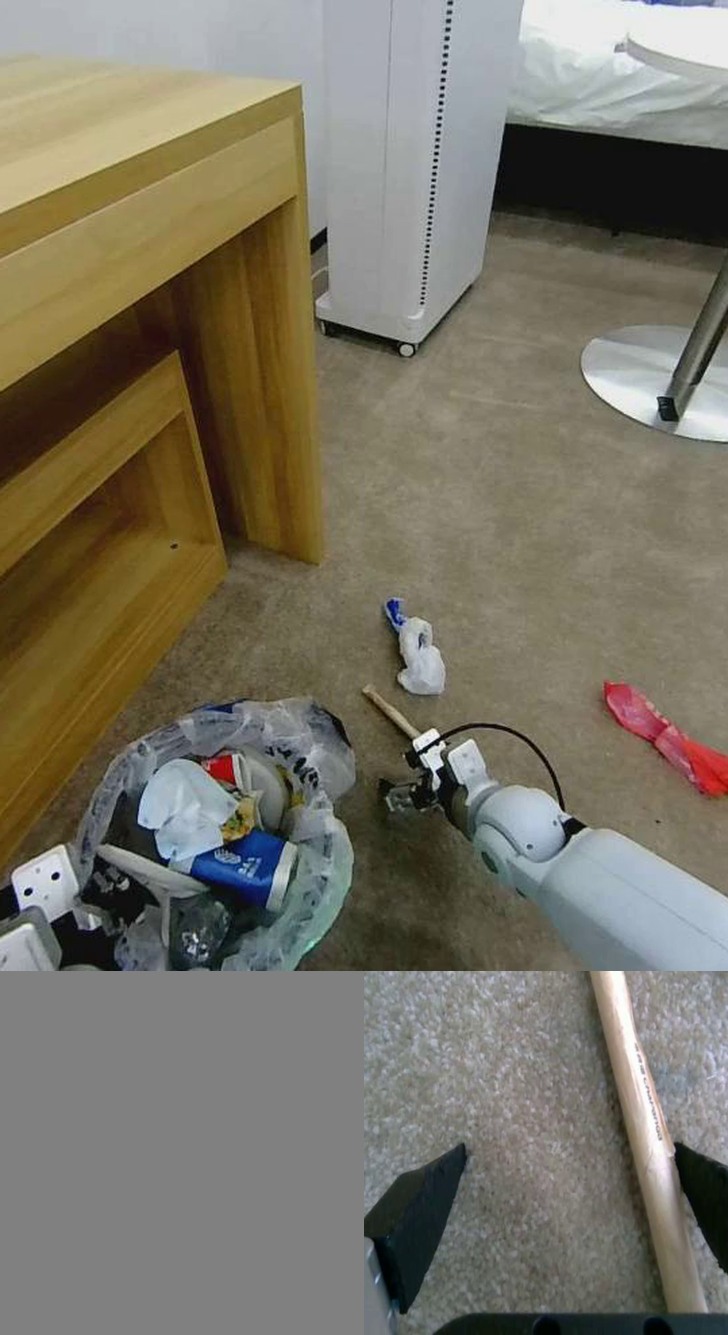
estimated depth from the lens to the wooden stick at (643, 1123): 115 mm
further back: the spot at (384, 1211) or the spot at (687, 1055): the spot at (687, 1055)
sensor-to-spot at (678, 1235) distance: 108 mm
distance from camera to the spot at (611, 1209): 128 mm
